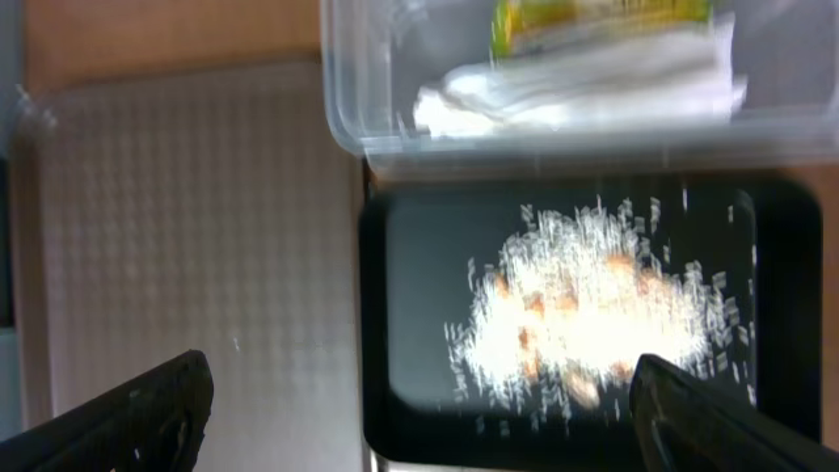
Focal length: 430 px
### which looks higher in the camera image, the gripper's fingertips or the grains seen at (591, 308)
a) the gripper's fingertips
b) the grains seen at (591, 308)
b

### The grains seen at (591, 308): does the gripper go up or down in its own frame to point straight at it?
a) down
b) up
a

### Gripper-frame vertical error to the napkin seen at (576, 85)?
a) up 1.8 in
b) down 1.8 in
a

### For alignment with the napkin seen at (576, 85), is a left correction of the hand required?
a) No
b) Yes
a

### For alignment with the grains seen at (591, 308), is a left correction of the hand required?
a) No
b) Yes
a

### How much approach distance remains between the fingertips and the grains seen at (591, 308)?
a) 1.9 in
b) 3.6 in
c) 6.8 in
c

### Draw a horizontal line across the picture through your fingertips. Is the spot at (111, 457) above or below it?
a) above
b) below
b

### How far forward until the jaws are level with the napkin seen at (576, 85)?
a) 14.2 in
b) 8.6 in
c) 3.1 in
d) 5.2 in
b

